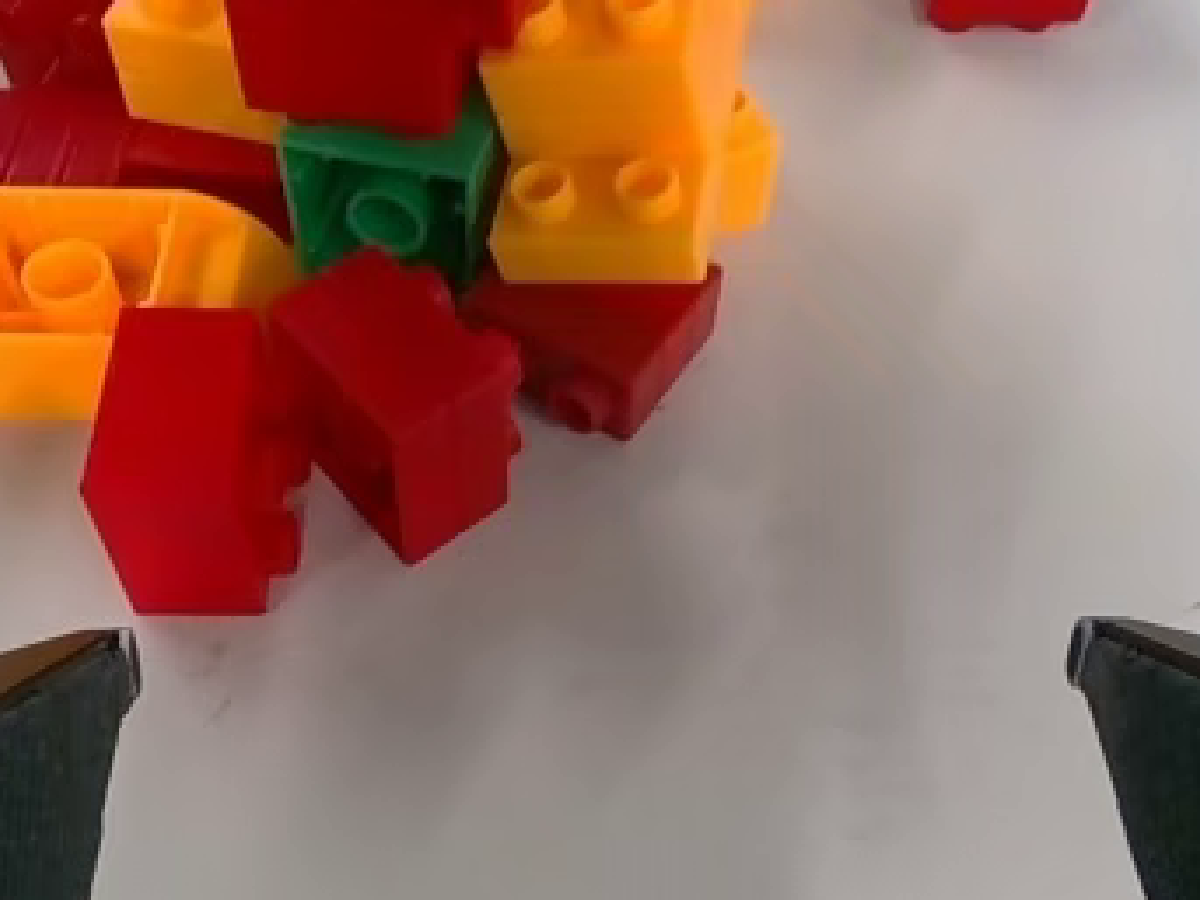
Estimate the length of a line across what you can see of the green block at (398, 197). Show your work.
Actual span ≈ 2.8 cm
Opposite edges: (292, 216), (499, 180)
Span in the image = sqrt((499 - 292)^2 + (216 - 180)^2) = 210 px
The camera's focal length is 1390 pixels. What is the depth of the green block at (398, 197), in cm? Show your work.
Depth = focal length * actual span / span in the image = 1390 * 2.8 / 210 = 18.5 cm
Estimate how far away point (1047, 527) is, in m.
0.196
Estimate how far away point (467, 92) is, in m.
0.182
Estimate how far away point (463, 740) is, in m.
0.179
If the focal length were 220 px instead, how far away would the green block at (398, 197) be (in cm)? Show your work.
Depth = focal length * actual span / span in the image = 220 * 2.8 / 210 = 2.9 cm
